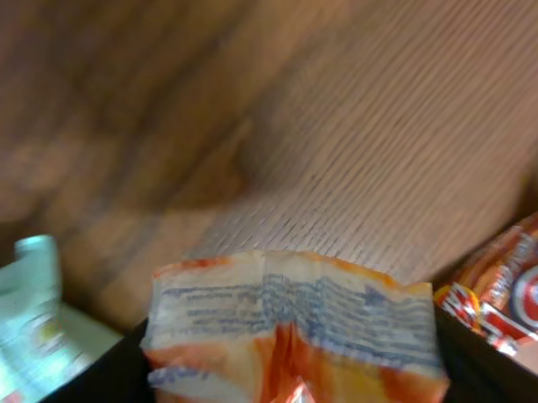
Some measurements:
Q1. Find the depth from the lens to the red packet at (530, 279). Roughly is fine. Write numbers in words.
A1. eighteen centimetres

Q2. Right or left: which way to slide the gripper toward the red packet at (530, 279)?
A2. right

